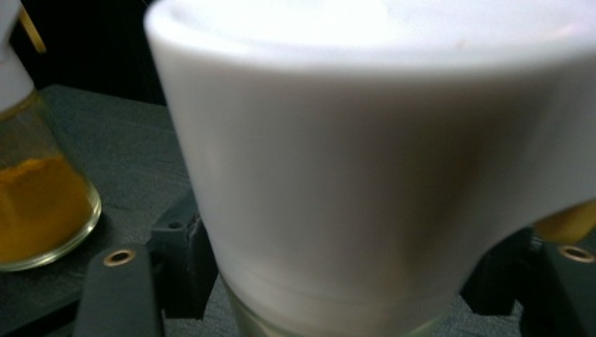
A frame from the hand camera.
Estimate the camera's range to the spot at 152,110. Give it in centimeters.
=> approximately 28.5 cm
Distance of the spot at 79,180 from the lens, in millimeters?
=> approximately 162 mm
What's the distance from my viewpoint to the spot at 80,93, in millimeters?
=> approximately 311 mm
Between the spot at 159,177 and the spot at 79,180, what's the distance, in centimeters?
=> approximately 5.7 cm
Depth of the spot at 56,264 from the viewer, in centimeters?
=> approximately 16.1 cm
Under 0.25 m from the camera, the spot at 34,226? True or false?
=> true
